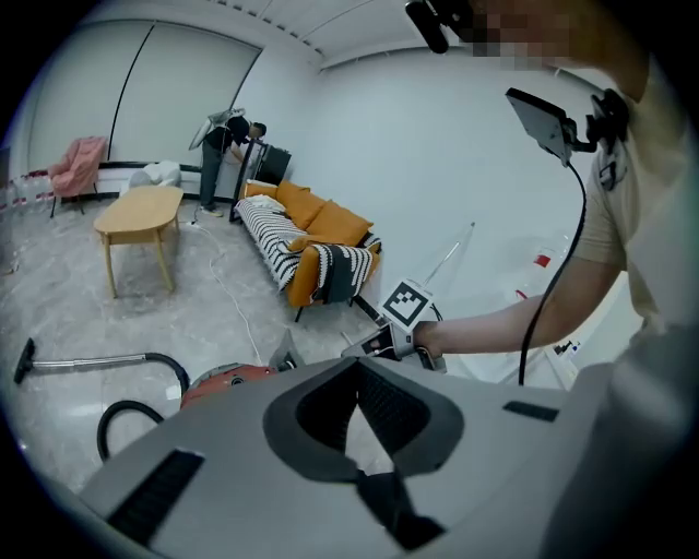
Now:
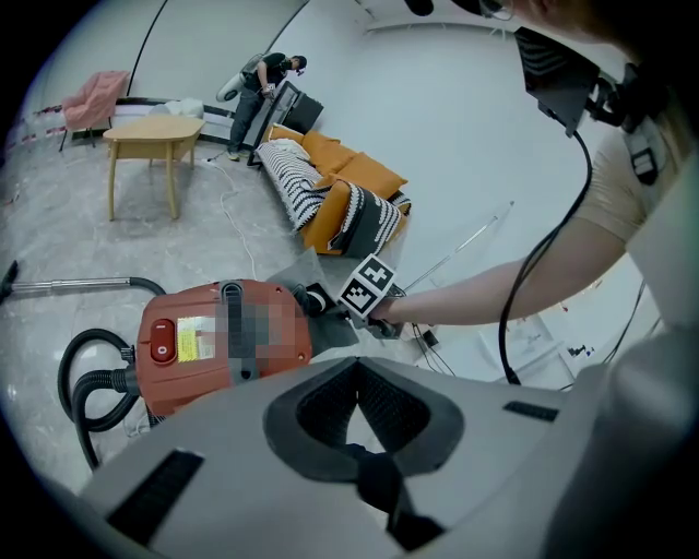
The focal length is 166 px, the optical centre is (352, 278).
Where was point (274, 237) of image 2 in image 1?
[263, 294]
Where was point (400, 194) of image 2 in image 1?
[370, 235]
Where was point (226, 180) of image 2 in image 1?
[212, 242]
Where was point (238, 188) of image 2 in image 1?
[224, 248]
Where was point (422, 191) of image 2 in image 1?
[391, 227]
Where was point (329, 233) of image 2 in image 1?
[308, 290]
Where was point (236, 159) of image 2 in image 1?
[219, 216]
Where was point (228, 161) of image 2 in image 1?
[211, 219]
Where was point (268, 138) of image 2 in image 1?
[244, 195]
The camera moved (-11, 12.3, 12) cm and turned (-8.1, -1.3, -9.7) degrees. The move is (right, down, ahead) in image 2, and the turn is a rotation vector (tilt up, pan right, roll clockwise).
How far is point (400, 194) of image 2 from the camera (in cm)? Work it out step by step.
Match in image 1: (370, 235)
Lens distortion: too large to triangulate
Depth ≈ 112.6 cm
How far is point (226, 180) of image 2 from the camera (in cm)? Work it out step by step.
Match in image 1: (212, 242)
Lens distortion: too large to triangulate
Depth ≈ 113.2 cm
